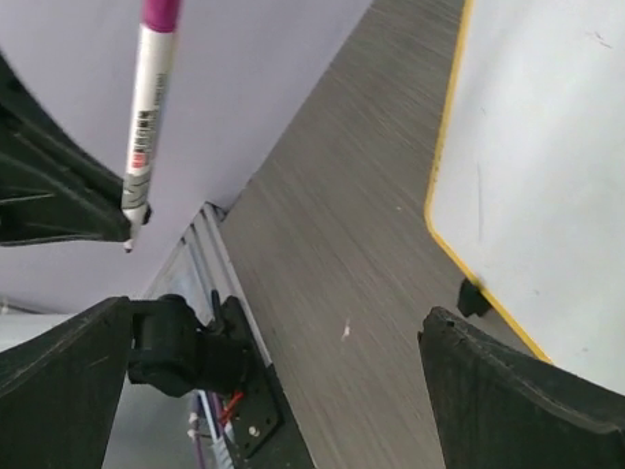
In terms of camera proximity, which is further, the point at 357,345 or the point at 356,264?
the point at 356,264

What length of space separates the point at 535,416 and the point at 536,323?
27.5cm

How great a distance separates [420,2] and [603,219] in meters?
0.402

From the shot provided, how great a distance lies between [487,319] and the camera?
1.323ft

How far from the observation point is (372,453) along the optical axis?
17.26 inches

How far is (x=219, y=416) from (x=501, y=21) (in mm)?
485

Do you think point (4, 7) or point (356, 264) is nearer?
point (356, 264)

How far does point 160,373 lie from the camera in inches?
19.96

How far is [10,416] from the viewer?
0.080 metres

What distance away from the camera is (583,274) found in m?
0.295

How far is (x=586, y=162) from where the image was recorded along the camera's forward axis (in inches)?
11.13

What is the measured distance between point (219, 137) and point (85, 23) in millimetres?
228

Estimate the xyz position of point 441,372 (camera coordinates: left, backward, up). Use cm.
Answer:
(-3.1, -12.9, -3.3)

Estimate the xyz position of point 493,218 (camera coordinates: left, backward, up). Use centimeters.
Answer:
(-12.0, -36.3, 1.1)

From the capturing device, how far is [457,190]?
1.310ft

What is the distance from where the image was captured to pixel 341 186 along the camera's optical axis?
59.0cm

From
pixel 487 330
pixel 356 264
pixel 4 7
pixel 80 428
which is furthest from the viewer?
pixel 4 7

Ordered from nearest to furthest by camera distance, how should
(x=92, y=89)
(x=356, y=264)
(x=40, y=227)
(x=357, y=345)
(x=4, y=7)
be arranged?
1. (x=40, y=227)
2. (x=357, y=345)
3. (x=356, y=264)
4. (x=4, y=7)
5. (x=92, y=89)

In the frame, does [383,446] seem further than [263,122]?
No

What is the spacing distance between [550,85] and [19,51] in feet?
1.943

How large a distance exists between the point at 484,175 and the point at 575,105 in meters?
0.088

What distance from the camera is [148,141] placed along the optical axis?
0.192 metres

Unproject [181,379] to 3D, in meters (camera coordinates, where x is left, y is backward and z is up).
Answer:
(0.130, -0.519, -0.143)
